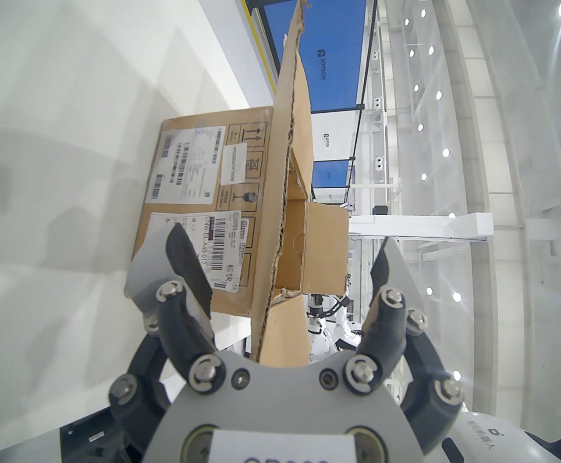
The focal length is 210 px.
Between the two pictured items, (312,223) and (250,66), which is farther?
(250,66)

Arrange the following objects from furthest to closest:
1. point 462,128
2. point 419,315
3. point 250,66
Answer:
point 462,128
point 250,66
point 419,315

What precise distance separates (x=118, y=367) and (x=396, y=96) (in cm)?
773.3

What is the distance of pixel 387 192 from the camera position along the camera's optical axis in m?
6.046

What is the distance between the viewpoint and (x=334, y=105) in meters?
2.886

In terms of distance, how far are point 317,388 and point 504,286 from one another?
551.6 cm

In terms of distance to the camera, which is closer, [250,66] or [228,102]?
[228,102]

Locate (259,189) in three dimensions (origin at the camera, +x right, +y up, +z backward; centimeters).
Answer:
(-2.8, 4.4, -22.1)

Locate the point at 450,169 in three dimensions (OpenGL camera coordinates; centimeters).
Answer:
(376.5, 143.4, -464.0)

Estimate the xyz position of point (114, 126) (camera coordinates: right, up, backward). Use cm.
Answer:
(-18.5, 11.4, -21.4)

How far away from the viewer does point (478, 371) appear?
3953mm

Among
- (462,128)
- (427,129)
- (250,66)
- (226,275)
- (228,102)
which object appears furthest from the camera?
(427,129)

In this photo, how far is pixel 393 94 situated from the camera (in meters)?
5.903

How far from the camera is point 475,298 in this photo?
13.872 ft

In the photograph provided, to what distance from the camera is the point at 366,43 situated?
2078 mm

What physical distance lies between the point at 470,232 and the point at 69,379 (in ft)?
17.736

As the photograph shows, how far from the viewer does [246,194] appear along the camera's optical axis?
0.734ft

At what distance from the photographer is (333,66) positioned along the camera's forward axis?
2.338m

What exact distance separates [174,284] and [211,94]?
413 millimetres

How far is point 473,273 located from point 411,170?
10.052 feet

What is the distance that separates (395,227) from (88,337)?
18.356ft

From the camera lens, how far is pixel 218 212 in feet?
0.749

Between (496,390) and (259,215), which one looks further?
(496,390)
